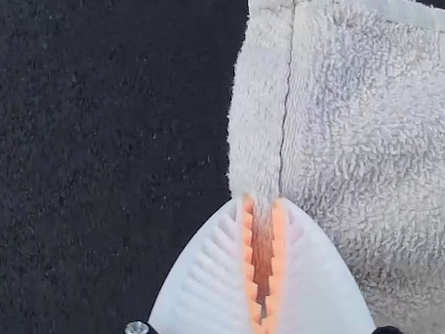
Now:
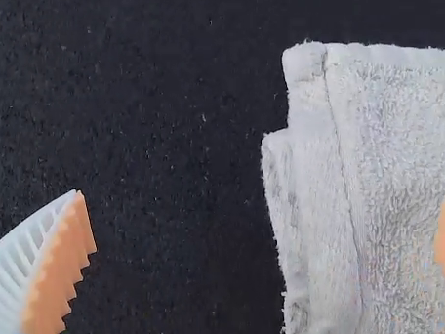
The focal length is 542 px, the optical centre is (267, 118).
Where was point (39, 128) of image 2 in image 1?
out of view
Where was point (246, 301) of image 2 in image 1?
out of view
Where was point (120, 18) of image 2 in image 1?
out of view
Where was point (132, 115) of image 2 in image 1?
out of view
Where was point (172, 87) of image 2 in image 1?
out of view
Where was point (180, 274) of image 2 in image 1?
out of view
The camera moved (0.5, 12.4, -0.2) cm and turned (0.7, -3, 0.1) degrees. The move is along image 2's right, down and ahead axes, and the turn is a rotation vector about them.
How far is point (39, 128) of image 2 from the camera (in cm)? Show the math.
Match in image 1: out of view, so can't triangulate
Depth ≈ 16.1 cm
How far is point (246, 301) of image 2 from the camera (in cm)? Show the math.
Match in image 1: out of view, so can't triangulate
Depth ≈ 16.1 cm
